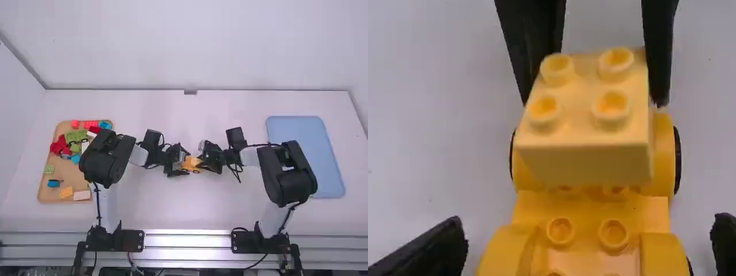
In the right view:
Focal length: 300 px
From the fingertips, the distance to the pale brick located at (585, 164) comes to 2.6 cm.
